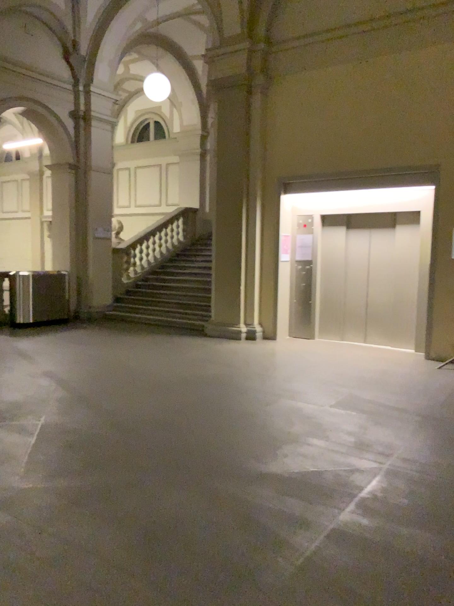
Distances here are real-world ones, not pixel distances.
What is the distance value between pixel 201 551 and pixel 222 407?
2.24 m

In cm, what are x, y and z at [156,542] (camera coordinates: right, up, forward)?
(-33, -117, 241)

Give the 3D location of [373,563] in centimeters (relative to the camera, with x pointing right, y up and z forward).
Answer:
(67, -121, 230)

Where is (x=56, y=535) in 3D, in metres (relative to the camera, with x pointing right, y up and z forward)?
(-0.83, -1.16, 2.46)

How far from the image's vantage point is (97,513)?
2.66 m

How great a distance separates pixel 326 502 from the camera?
2.86 m

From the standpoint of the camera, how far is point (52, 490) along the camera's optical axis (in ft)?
9.59

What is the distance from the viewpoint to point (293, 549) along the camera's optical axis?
239cm

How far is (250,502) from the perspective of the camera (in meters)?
2.83

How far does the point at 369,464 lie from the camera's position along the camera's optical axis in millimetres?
3389

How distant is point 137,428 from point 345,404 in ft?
6.40

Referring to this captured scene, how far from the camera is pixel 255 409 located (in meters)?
4.52

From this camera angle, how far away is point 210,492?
2.93m

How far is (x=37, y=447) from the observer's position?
11.6ft

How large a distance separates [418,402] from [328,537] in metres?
2.60
